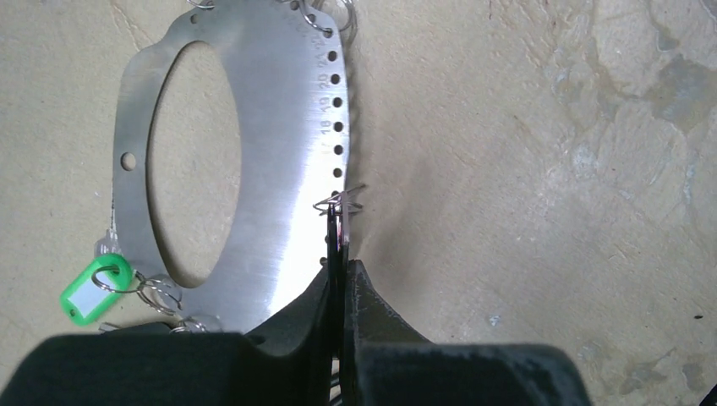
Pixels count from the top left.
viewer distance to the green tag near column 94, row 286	180 mm.
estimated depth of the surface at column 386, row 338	77 mm.
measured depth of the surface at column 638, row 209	154 mm.
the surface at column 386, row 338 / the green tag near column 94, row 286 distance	174 mm.
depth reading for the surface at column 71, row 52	174 mm.
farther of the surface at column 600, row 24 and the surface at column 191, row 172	The surface at column 191, row 172.
